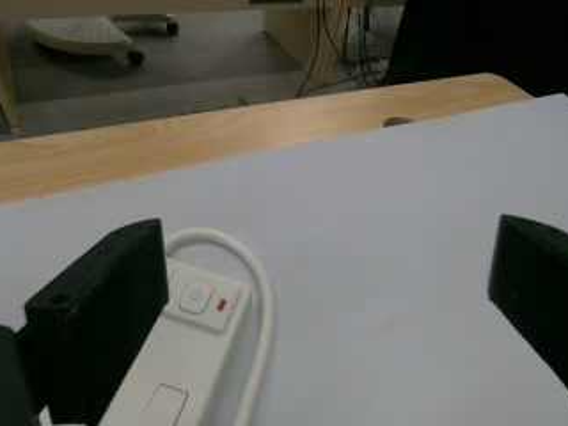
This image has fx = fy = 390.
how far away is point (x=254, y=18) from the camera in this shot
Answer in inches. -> Approximately 82.9 inches.
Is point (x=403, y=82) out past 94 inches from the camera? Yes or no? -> No.
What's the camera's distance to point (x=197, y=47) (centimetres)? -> Approximately 179.1 centimetres.
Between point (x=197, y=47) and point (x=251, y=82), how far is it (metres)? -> Approximately 0.378 metres.
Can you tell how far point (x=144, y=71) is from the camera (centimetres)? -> Approximately 158.5 centimetres.
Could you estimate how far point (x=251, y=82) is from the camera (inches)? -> Approximately 64.2 inches.
